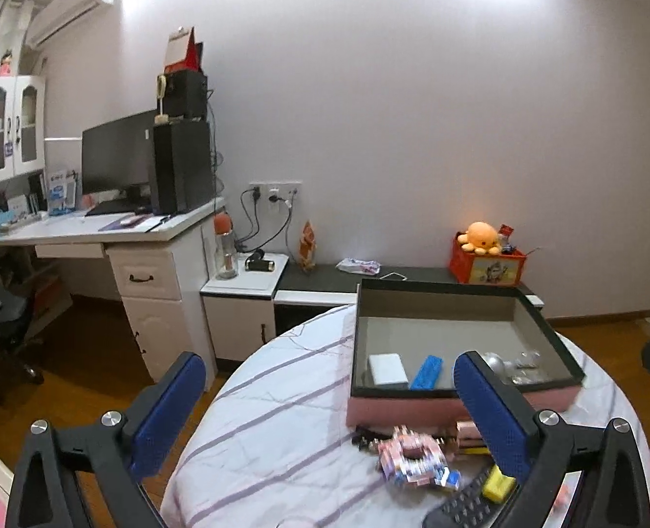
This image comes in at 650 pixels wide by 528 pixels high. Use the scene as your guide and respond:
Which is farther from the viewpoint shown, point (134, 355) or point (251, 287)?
point (134, 355)

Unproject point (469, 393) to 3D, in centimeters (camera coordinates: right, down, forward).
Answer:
(5.2, 4.7, 9.2)

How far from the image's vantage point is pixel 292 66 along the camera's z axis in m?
1.123

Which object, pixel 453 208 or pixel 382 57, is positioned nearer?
pixel 382 57

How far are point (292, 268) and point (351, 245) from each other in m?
0.298

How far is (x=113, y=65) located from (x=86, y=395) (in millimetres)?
1755

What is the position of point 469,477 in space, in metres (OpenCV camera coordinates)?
(0.135, 0.198, 0.203)

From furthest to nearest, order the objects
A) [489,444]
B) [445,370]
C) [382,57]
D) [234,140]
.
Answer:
1. [234,140]
2. [382,57]
3. [445,370]
4. [489,444]

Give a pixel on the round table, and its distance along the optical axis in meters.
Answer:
(260, 434), 0.262 meters

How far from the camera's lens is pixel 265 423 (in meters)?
0.275

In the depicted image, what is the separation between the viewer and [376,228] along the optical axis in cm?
139.3

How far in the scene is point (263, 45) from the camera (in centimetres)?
108.5

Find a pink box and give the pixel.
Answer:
(457, 400)

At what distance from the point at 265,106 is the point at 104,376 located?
153.3 cm

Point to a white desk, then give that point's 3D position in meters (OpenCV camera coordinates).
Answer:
[89,234], at (-0.886, -0.113, 0.877)

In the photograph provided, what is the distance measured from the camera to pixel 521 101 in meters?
1.089

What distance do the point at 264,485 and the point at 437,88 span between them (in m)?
1.454

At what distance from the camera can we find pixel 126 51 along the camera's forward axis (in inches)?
41.81

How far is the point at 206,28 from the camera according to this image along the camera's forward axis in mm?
1041

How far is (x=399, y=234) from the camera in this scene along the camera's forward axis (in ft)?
4.580
